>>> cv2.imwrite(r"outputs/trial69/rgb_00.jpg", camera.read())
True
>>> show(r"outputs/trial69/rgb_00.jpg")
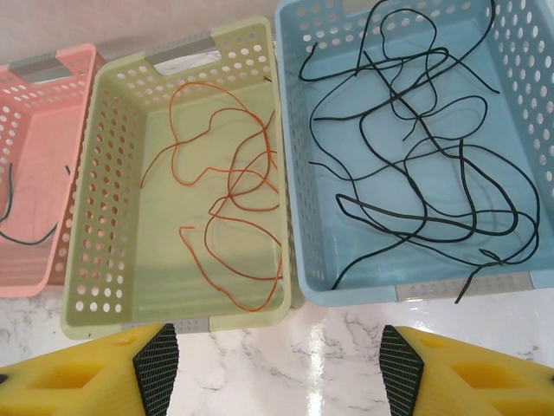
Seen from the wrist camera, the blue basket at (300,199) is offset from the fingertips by 0.016 m to the right.
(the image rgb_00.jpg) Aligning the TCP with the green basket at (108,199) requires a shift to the left.
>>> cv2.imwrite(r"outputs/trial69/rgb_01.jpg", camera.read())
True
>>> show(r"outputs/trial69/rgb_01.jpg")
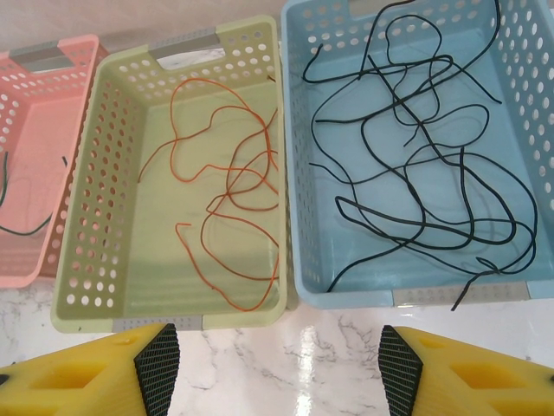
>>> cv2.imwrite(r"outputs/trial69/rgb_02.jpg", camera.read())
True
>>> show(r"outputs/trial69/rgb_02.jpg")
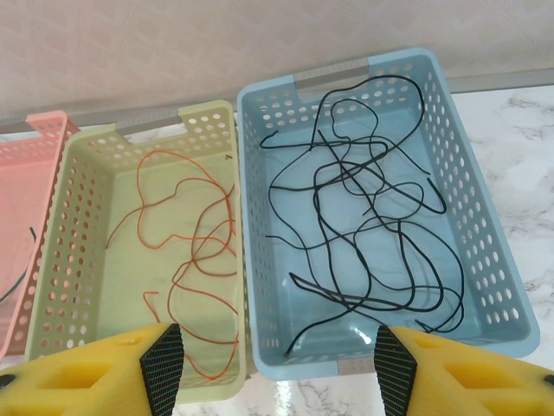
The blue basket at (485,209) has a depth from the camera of 0.280 m.
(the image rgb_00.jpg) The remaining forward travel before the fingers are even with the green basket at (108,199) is 0.266 m.
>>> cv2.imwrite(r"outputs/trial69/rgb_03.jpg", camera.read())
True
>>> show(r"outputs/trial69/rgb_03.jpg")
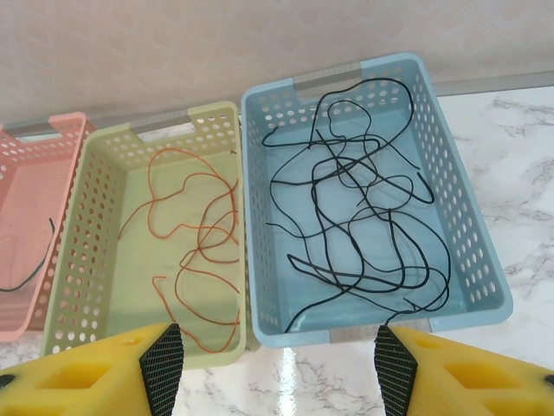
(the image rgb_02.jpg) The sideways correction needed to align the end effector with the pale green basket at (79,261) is 0.231 m to the left.
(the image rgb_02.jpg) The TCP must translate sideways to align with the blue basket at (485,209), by 0.170 m to the right.
